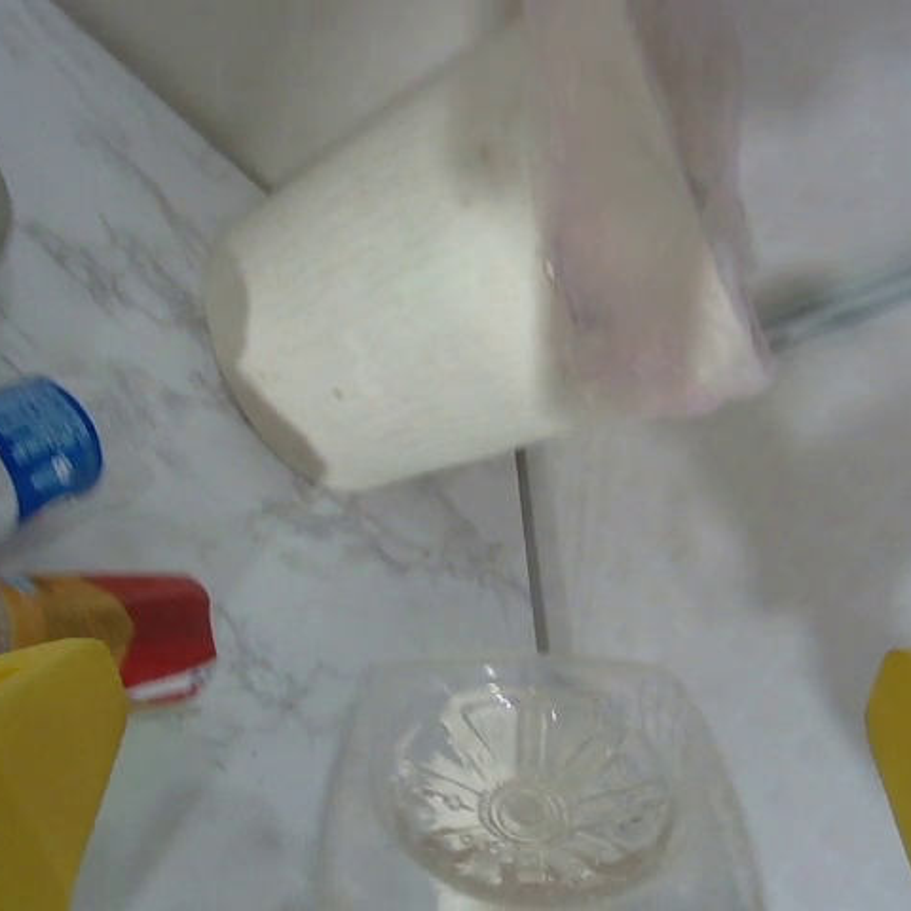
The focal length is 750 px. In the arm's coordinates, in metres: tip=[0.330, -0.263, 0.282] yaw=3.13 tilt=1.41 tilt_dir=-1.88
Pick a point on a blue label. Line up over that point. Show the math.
Blue label: at (40, 431)
Spot straight below the gripper: left of the picture
Error right in the picture ~ 0.015 m
Error up in the picture ~ 0.150 m
Picture right, in the arm's axes = (cos(yaw), sin(yaw)) = (cos(3.13), sin(3.13)) = (-1.000, 0.012)
Picture up, in the arm's axes = (-sin(yaw), cos(yaw)) = (-0.012, -1.000)
Move = error right * picture right + error up * picture up = 0.015 * (-1.000, 0.012) + 0.150 * (-0.012, -1.000) = (-0.017, -0.150) m
New position = tip + move = (0.330, -0.263) + (-0.017, -0.150) = (0.313, -0.413) m
Distance to move = sqrt((-0.017)**2 + (-0.150)**2) = 0.151 m
Lined up before the move (within 0.02 m)? 0.151 >= 0.02, so no
